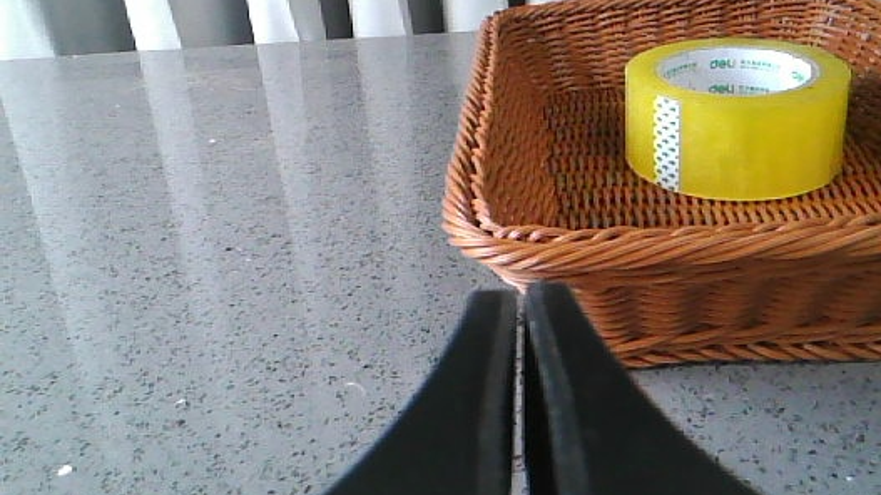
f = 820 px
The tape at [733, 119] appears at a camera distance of 382 mm.
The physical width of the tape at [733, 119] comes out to 108 mm.
